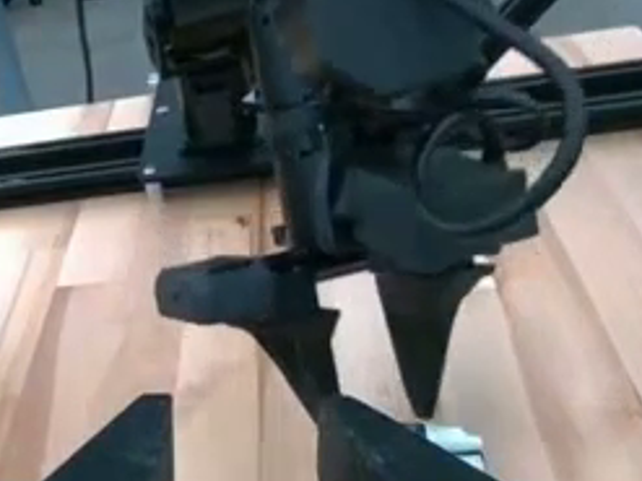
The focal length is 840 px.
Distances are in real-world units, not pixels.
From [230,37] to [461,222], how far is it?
12.15 inches

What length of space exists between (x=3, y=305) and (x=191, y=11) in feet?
0.762

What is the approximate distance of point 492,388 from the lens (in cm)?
44.5

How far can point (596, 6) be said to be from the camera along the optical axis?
3.158 m

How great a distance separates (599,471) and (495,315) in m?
0.118

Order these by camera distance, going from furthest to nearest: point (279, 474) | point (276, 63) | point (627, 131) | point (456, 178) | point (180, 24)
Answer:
point (627, 131) > point (180, 24) > point (279, 474) > point (276, 63) > point (456, 178)

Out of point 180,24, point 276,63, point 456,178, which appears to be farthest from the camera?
point 180,24

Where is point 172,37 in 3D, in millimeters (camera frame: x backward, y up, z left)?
(-567, 136, 101)

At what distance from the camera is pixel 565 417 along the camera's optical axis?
42.7cm

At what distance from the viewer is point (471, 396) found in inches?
17.41

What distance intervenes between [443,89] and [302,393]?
0.505ft

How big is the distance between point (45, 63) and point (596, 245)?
3.057 metres

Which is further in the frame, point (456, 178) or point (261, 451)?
point (261, 451)

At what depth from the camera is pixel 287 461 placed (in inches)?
16.23

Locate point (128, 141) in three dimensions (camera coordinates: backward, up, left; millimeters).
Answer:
(-686, 82, 160)

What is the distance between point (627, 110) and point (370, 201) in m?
0.372

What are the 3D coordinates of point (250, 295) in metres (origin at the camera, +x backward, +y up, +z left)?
(-0.335, -0.022, 0.029)

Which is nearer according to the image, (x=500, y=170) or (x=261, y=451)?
(x=500, y=170)

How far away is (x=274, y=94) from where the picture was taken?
368 mm

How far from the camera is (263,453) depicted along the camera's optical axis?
1.372 feet

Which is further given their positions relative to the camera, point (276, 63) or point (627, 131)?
point (627, 131)

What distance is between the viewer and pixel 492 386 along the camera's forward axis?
1.467 ft

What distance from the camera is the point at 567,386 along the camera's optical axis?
1.456ft
